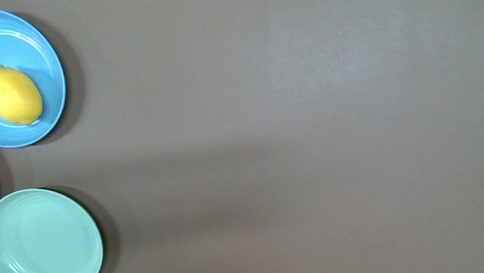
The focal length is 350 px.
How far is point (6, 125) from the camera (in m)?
0.547
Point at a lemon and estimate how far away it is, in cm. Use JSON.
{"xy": [14, 96], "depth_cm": 48.8}
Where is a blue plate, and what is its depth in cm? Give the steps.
Location: (7, 42)
Edge pixels: (21, 18), (21, 146)
Size in pixels = 146 - 18 = 128 px
True size ~ 18.6 cm
Depth = focal length * true size / size in pixels = 350 * 18.6 / 128 = 50.9 cm
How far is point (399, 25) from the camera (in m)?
0.519
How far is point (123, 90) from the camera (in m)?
0.544
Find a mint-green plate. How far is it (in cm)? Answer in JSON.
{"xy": [44, 247], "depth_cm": 59.6}
